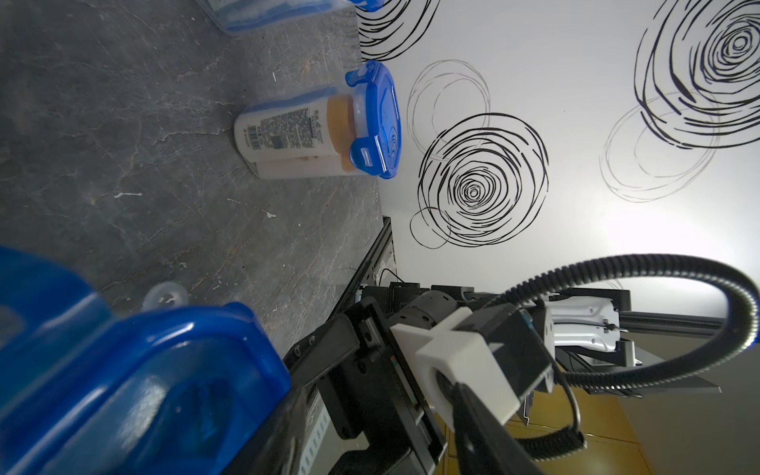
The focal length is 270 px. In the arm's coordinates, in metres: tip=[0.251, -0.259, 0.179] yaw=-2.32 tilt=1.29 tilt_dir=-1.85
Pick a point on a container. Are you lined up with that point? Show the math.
Container: pixel (331, 131)
Going straight down, the gripper lands at: (78, 335)
Offset right in the picture ≈ 0.109 m
Offset up in the picture ≈ 0.133 m
Picture right, in the arm's axes = (cos(yaw), sin(yaw)) = (cos(-2.32), sin(-2.32)) = (-0.681, -0.732)
Picture up, in the arm's axes = (-sin(yaw), cos(yaw)) = (0.732, -0.681)
Move = offset right · picture right + offset up · picture up = 0.109 · (-0.681, -0.732) + 0.133 · (0.732, -0.681) = (0.023, -0.170) m
Goal = tip + move = (0.251, -0.259) + (0.023, -0.170) = (0.274, -0.429) m
Length of the move = √(0.023² + (-0.170)²) = 0.172 m
Lined up (within 0.02 m)? 0.172 ≥ 0.02, so no
